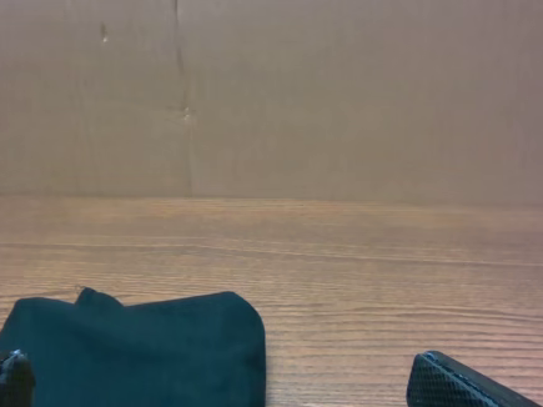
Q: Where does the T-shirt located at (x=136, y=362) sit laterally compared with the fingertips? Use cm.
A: 5.5 left
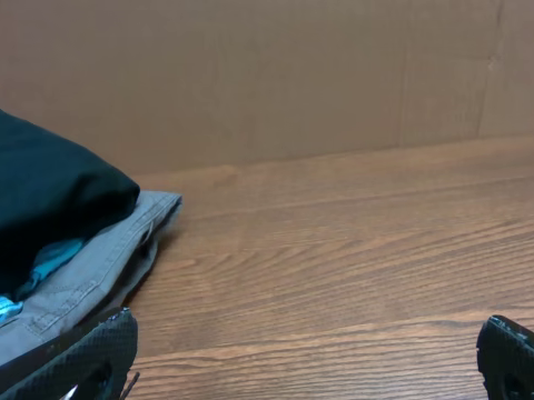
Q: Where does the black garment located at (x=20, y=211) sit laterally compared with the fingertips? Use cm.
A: 20.1 left
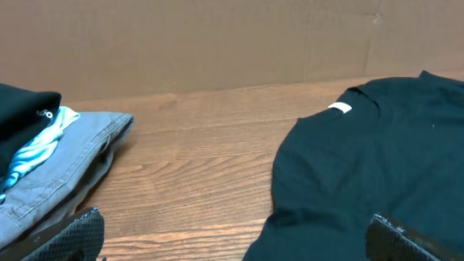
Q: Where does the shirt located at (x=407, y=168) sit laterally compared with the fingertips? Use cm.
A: 22.5 right
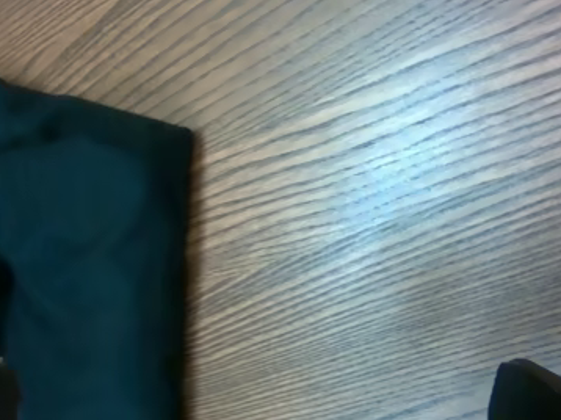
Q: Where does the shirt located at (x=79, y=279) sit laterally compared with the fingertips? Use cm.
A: 10.6 left
